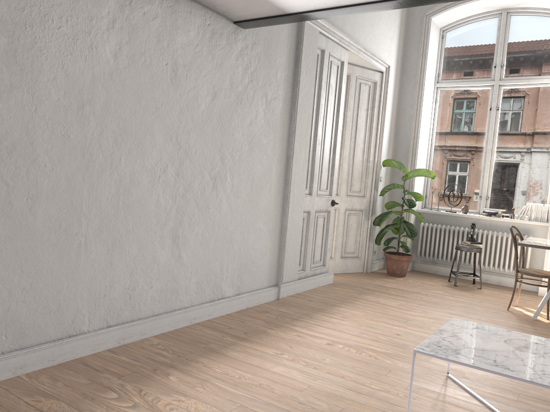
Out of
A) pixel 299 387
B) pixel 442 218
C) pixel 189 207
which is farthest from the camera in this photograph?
pixel 442 218

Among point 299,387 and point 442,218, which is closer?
point 299,387

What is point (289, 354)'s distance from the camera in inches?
131

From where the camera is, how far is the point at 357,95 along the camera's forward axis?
6.41 metres

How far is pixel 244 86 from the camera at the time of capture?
4.09 meters

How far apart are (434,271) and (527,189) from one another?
173 centimetres

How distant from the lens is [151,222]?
3.38 metres

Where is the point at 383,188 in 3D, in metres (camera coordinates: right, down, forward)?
(1.60, -0.33, 7.03)

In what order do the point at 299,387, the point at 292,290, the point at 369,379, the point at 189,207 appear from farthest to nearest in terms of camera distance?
the point at 292,290
the point at 189,207
the point at 369,379
the point at 299,387

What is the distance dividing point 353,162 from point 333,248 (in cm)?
119

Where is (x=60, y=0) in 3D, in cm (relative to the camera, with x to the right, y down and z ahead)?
(-120, -117, 266)

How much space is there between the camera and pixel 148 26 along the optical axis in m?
3.18

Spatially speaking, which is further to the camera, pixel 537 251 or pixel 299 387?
pixel 537 251

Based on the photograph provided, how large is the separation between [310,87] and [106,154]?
2621 mm

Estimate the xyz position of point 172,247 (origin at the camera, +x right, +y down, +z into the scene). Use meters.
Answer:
(-0.77, 0.28, 3.58)

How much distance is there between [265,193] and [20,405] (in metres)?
2.71

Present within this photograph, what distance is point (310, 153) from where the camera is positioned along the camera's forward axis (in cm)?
521

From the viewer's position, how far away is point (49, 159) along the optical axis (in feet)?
8.89

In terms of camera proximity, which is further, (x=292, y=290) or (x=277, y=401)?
(x=292, y=290)

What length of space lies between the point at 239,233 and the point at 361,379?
1744mm

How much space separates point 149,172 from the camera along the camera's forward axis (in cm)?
332

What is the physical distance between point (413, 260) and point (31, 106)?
6056 millimetres

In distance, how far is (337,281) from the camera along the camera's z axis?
6.00 meters
